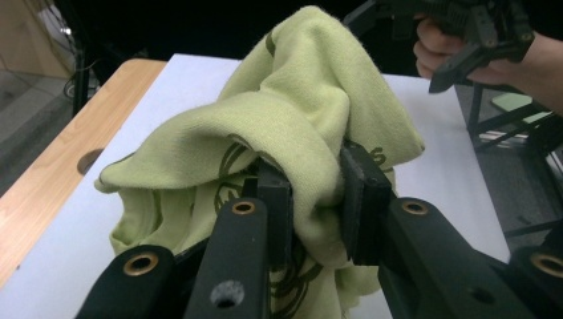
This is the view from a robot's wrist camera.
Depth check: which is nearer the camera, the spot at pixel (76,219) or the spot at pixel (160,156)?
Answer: The spot at pixel (160,156)
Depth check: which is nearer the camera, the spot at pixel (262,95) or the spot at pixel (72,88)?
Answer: The spot at pixel (262,95)
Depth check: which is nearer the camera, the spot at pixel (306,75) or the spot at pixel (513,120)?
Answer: The spot at pixel (306,75)
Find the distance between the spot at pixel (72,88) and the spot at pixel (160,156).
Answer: Around 187.0 centimeters
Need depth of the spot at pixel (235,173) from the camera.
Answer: Around 10.0 centimeters
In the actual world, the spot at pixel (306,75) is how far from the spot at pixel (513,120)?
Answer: Around 144.0 centimeters
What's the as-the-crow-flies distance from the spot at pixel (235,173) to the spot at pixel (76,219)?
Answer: Around 31.7 centimeters
